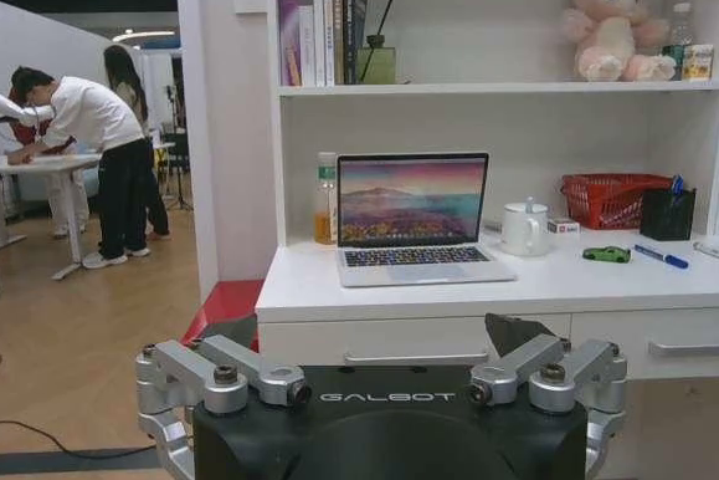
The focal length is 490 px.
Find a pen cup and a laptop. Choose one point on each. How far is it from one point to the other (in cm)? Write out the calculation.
Pen cup: pixel (666, 214), depth ≈ 106.0 cm
Laptop: pixel (415, 216), depth ≈ 100.2 cm
Difference in the image plane ≈ 55.9 cm
Depth difference = 106.0 - 100.2 = 5.8 cm
Straight-line distance = sqrt(difference in the image plane^2 + depth difference^2) = sqrt(55.9^2 + 5.8^2) = 56.2 cm
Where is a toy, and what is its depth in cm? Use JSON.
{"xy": [606, 256], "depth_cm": 94.6}
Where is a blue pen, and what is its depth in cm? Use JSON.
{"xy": [661, 256], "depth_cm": 95.1}
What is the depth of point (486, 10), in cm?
122.2
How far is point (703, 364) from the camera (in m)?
0.797
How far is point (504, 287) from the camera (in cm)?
81.6
